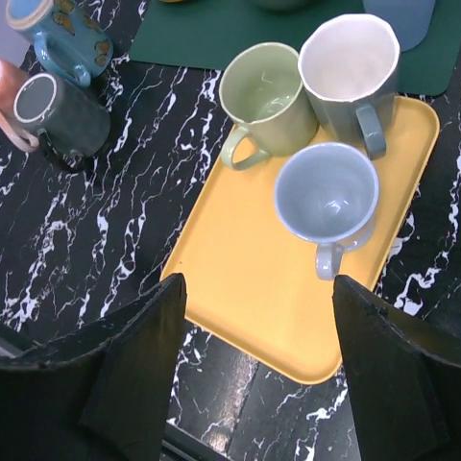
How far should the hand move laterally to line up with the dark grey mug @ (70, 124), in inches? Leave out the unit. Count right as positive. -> -9.6
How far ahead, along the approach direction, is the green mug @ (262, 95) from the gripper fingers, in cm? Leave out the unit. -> 30.6
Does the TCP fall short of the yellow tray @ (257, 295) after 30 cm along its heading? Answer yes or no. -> no
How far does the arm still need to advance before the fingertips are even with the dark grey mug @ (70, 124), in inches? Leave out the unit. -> 13.2
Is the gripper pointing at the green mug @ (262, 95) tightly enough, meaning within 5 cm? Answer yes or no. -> no
